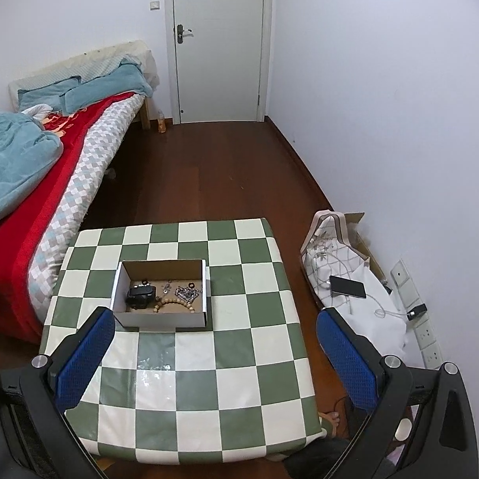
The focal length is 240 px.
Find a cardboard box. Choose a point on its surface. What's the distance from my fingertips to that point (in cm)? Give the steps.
Where the fingertips would meet: pixel (217, 306), depth: about 12.9 cm
Cardboard box: pixel (182, 273), depth: about 51.6 cm
Ahead = object depth - fingertip depth = 51.6 - 12.9 = 38.7 cm
Right of the fingertips: about -7.1 cm
Down from the fingertips: about 3.6 cm
Distance = sqrt(ahead^2 + right^2 + down^2) = sqrt(38.7^2 + (-7.1)^2 + 3.6^2) = 39.5 cm
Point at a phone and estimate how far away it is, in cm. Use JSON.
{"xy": [347, 287], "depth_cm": 77.3}
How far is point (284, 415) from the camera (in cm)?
33.6
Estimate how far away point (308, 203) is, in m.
1.407
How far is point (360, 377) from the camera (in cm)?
6.7
